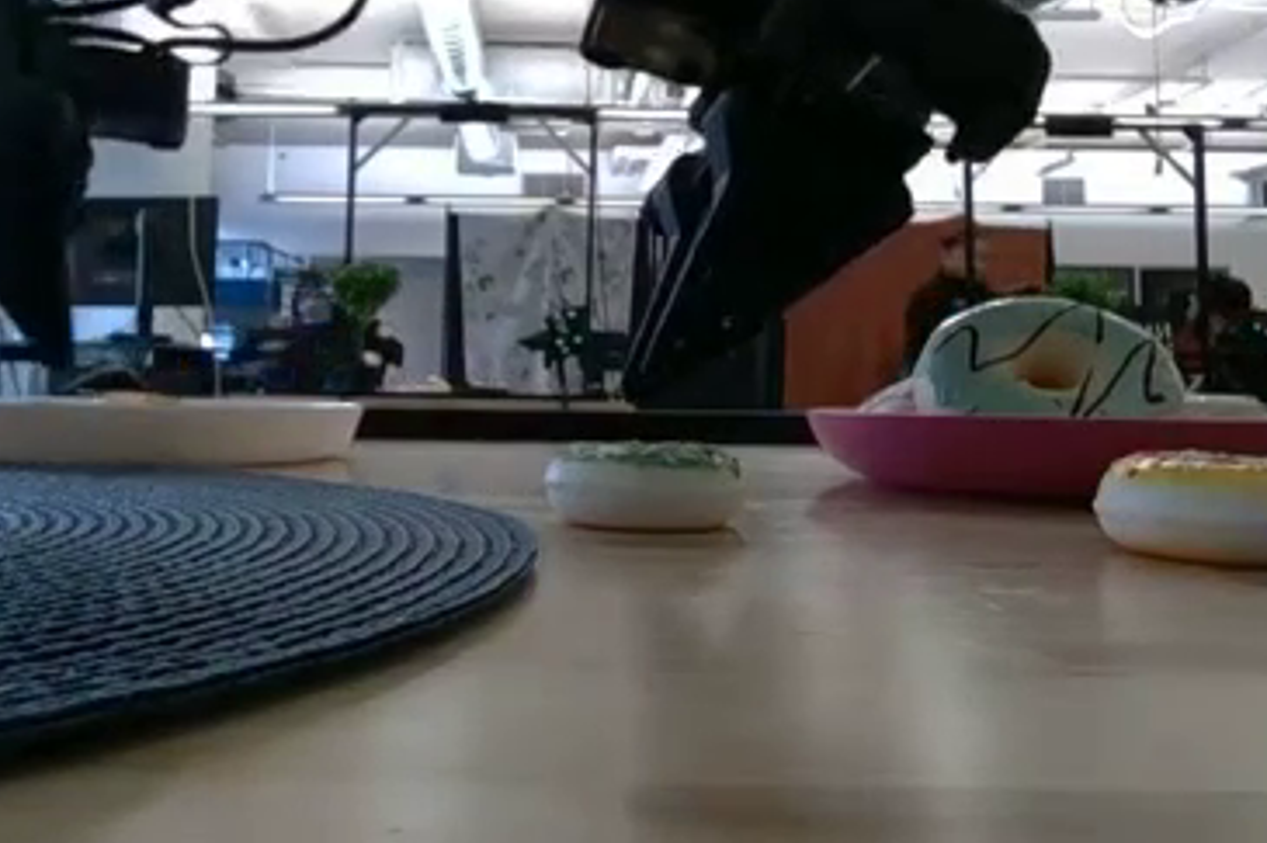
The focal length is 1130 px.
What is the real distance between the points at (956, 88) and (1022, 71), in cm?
1.7
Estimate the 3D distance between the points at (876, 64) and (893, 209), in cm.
4.2
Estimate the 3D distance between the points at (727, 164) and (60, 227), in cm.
28.3
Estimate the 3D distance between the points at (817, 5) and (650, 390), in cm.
13.0
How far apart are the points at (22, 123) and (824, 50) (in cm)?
27.3
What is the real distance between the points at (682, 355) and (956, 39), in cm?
10.5
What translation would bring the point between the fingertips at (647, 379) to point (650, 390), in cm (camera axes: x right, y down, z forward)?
0.3, 0.5, 1.6
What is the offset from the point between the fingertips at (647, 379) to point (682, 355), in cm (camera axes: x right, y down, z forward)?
0.8, -0.8, -1.9
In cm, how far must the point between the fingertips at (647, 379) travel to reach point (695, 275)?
3.7
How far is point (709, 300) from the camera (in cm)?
30.4
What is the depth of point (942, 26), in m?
0.256
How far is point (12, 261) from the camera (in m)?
0.449
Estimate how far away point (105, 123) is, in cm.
49.7
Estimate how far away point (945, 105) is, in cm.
29.0
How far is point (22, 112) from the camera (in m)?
0.398
